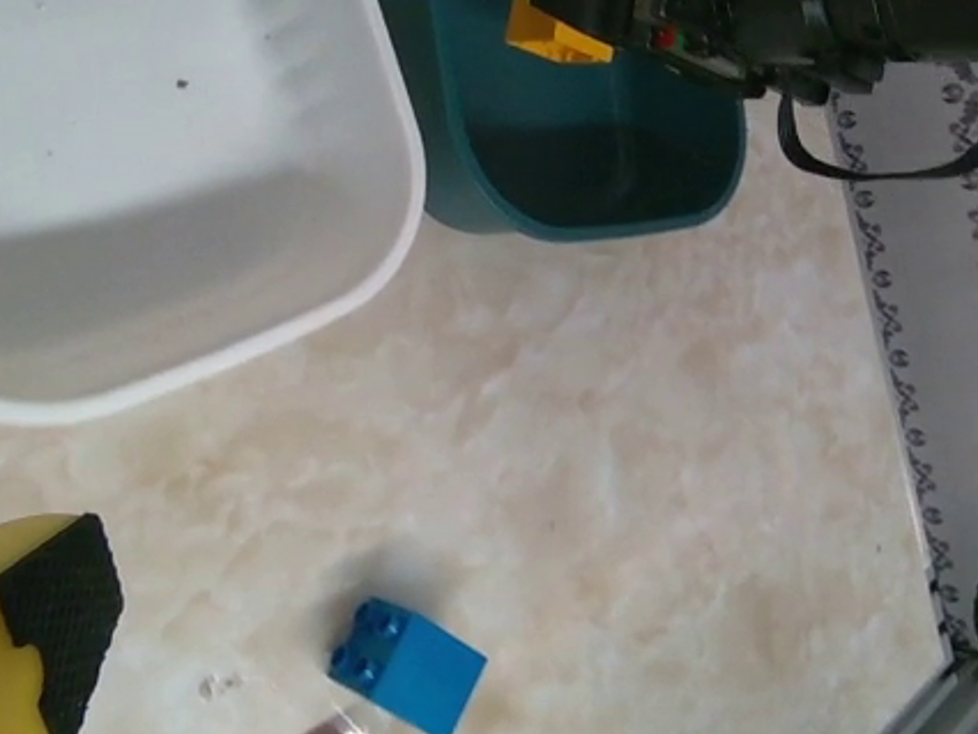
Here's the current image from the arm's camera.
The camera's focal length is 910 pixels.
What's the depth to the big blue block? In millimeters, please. Around 308 mm
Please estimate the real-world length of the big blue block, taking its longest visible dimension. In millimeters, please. Around 47 mm
